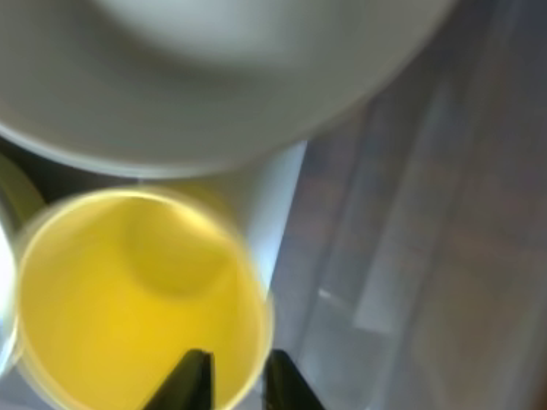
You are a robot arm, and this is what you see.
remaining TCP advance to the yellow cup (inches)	4
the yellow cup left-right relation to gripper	left
